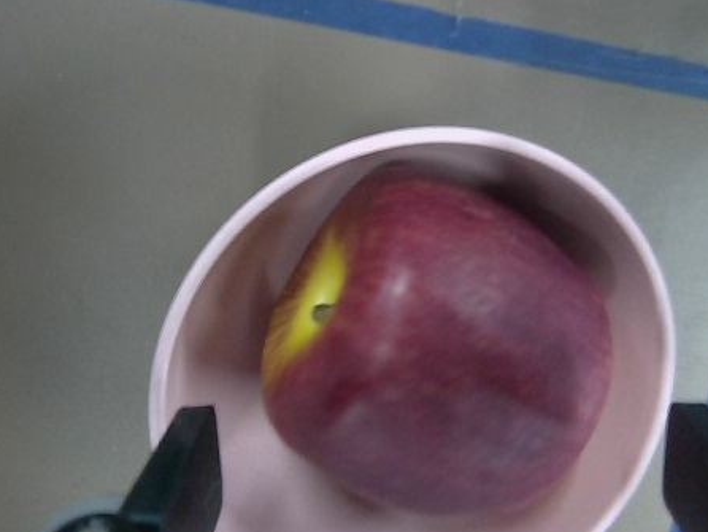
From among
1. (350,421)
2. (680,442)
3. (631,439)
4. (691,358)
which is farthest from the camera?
(691,358)

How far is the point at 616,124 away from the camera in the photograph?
215 mm

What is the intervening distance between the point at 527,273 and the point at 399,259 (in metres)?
0.03

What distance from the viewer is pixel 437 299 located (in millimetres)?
155

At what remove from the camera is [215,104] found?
19.4cm

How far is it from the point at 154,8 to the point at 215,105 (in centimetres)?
2.7

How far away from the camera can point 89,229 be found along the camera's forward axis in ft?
0.65

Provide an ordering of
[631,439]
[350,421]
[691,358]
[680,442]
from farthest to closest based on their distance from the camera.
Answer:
[691,358], [631,439], [350,421], [680,442]

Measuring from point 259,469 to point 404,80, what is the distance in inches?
4.38

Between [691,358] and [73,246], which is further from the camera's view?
[691,358]

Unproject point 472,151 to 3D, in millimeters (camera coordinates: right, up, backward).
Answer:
(28, 27, -174)

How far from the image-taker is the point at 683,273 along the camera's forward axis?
23.3 centimetres

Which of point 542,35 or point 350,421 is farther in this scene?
point 542,35

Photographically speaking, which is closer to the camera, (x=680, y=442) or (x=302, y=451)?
(x=680, y=442)

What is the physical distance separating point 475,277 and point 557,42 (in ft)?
0.29

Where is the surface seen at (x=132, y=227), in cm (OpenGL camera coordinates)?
(-5.8, 1.0, -19.9)

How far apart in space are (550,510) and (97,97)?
15.8 centimetres

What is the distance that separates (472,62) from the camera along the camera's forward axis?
0.666ft

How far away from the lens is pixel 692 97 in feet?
0.71

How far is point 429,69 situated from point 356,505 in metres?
0.12

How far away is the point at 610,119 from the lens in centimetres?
21.5

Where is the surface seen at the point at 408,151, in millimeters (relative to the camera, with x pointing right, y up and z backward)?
(13, 27, -177)

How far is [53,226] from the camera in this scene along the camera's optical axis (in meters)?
0.20
